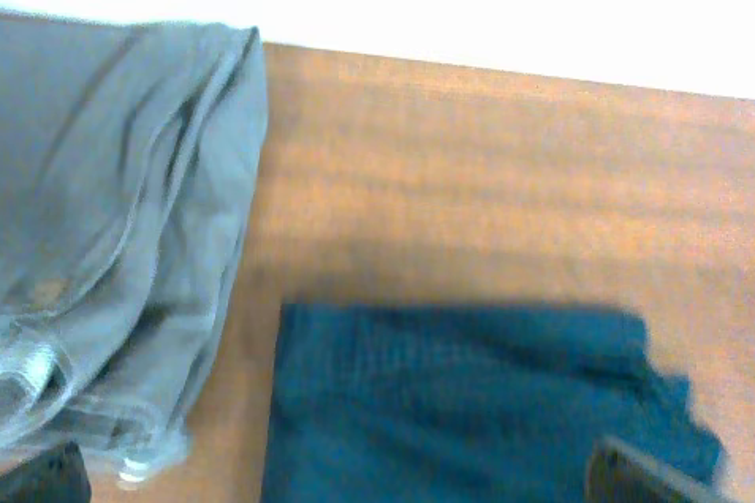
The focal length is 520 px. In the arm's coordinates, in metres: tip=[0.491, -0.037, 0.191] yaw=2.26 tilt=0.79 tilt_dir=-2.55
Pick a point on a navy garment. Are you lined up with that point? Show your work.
Navy garment: at (445, 405)
Spot straight below the gripper: (302, 461)
Offset right in the picture ≈ 0.079 m
Offset up in the picture ≈ 0.030 m
Picture right, in the arm's axes = (cos(yaw), sin(yaw)) = (cos(2.26), sin(2.26)) = (-0.636, 0.772)
Picture up, in the arm's axes = (-sin(yaw), cos(yaw)) = (-0.772, -0.636)
Move = offset right × picture right + offset up × picture up = 0.079 × (-0.636, 0.772) + 0.030 × (-0.772, -0.636) = (-0.073, 0.042) m
Target = tip + move = (0.491, -0.037) + (-0.073, 0.042) = (0.418, 0.005) m
Length of the move = √((-0.073)² + 0.042²) = 0.084 m
Lined up (within 0.02 m)? 0.084 ≥ 0.02, so no
